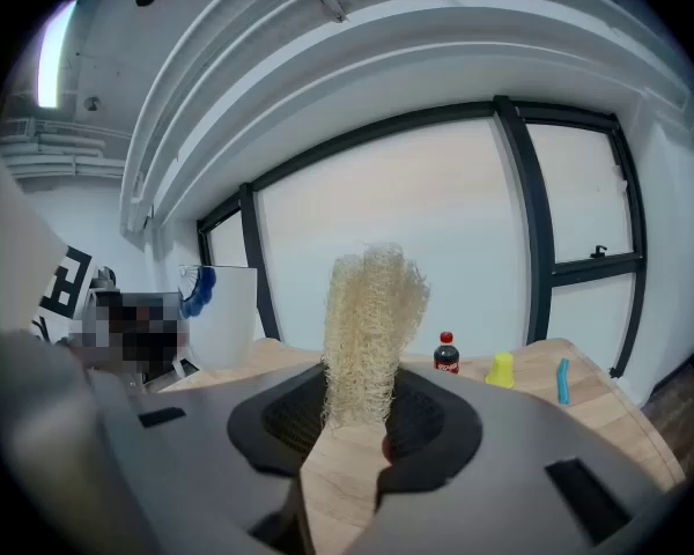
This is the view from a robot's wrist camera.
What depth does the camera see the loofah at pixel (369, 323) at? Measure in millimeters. 96 mm from the camera.
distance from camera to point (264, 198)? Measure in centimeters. 118.5 cm or so.
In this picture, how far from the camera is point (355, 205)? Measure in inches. Around 35.8 in.
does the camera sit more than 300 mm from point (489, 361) yes
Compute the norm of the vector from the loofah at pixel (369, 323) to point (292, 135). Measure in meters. I'd say 1.062 m.
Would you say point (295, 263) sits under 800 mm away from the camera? no
